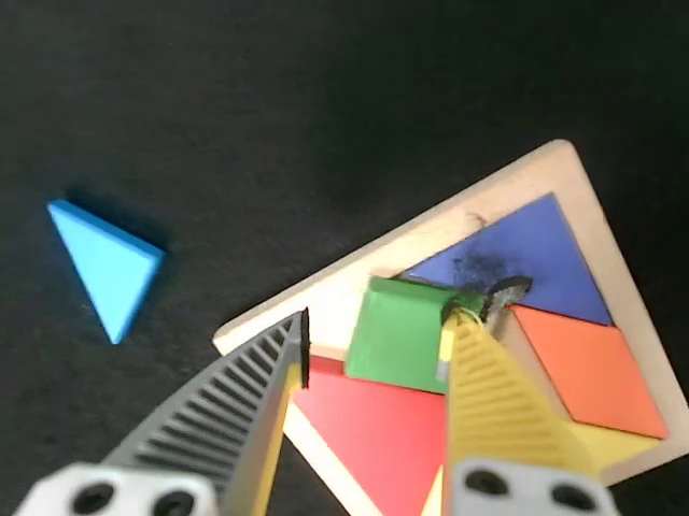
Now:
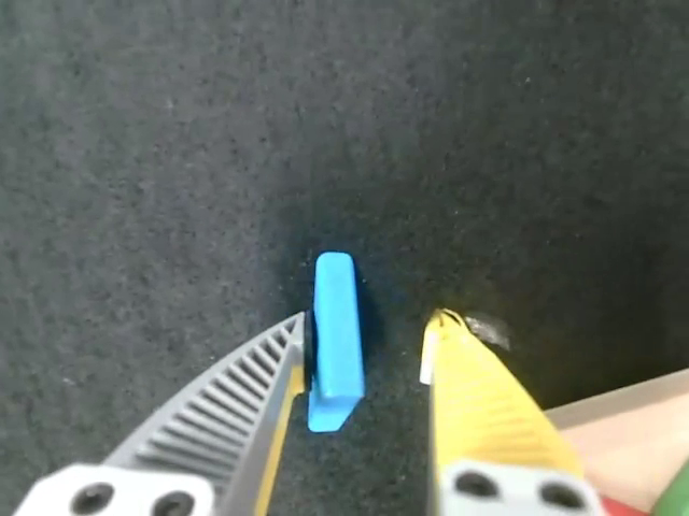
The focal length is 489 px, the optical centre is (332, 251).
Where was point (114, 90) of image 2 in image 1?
out of view
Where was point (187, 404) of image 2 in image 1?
on the gripper
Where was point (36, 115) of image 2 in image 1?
out of view
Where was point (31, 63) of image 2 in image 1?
out of view
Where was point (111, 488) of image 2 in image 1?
on the gripper
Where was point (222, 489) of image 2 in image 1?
on the gripper
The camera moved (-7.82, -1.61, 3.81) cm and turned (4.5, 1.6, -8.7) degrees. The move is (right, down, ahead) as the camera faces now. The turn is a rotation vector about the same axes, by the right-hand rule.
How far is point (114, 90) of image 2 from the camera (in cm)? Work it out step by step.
Match in image 1: out of view, so can't triangulate
Depth by eye ~ 10.7 cm
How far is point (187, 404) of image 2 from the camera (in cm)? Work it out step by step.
Match in image 1: it moves with the camera, so can't triangulate
Depth by eye ~ 9.1 cm
